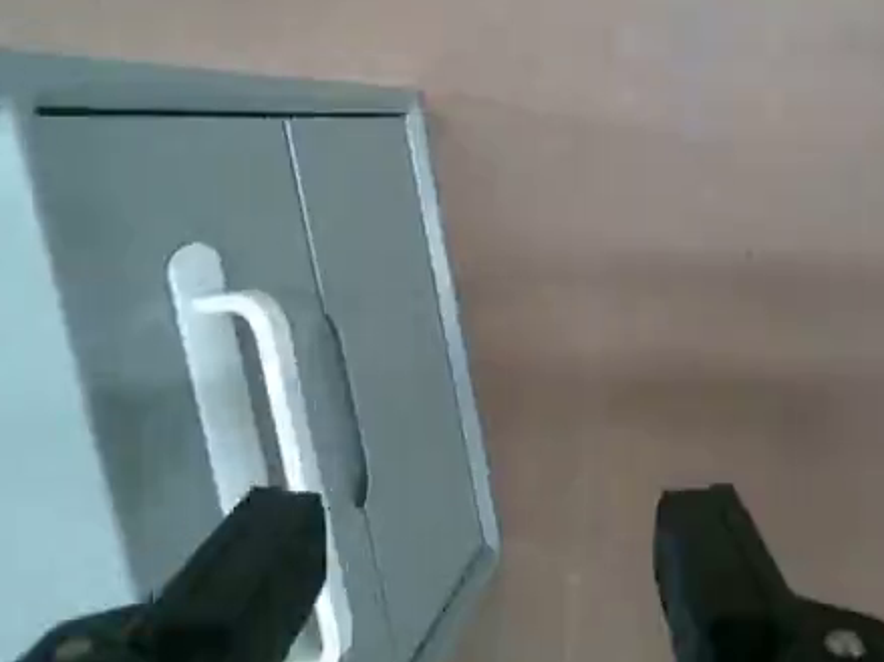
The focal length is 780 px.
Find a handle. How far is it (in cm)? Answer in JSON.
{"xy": [198, 280], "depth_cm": 30.6}
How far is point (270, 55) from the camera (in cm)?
55.8
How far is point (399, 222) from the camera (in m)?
0.500
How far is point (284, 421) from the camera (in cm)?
30.3
